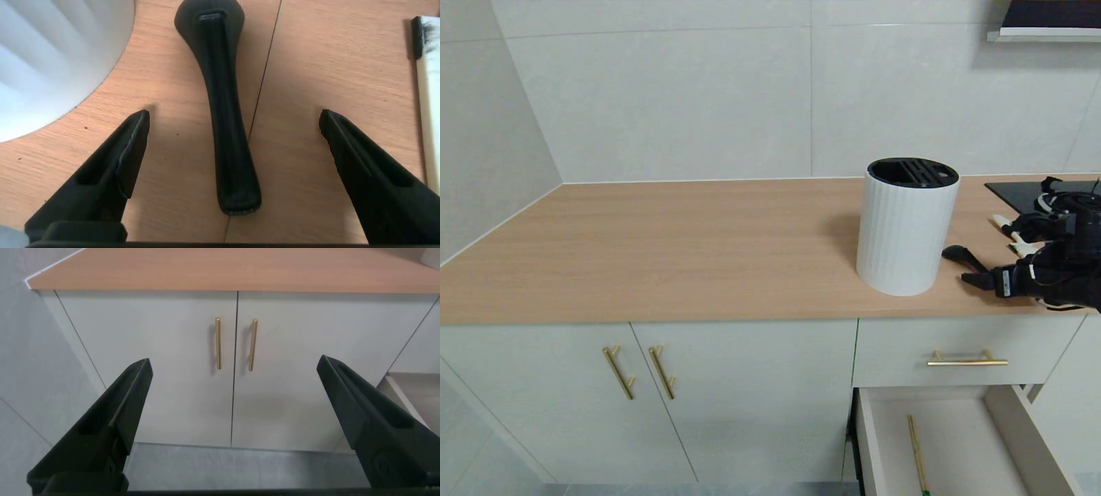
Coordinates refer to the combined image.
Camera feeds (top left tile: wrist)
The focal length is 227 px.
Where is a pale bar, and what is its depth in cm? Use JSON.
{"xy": [428, 103], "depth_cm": 13.5}
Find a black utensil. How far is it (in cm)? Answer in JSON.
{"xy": [224, 103], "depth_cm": 13.5}
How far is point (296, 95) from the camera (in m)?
0.148
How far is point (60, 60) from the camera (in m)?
0.121
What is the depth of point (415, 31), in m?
0.148
